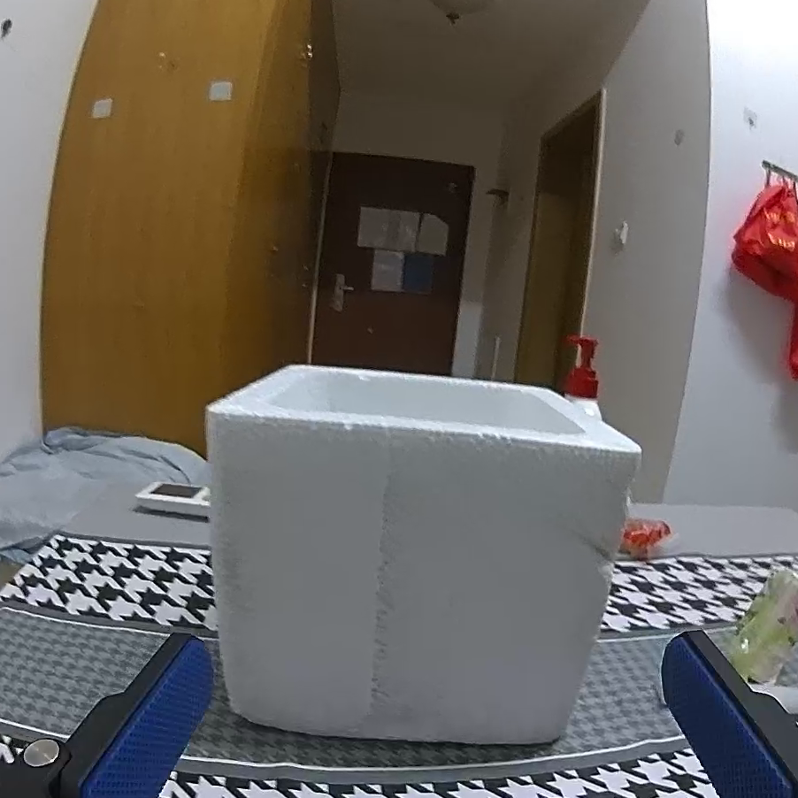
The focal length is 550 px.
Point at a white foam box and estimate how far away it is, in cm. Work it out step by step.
Pixel: (414, 541)
Edges: (212, 542), (610, 573)
Span in the image = √((610 − 212)² + (573 − 542)²) = 399 px
True span ≈ 17.0 cm
Distance = focal length × true span ÷ span in the image = 550 × 17.0 ÷ 399 = 23.4 cm
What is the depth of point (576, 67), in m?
2.075
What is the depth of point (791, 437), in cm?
151.1
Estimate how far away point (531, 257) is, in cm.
272.5
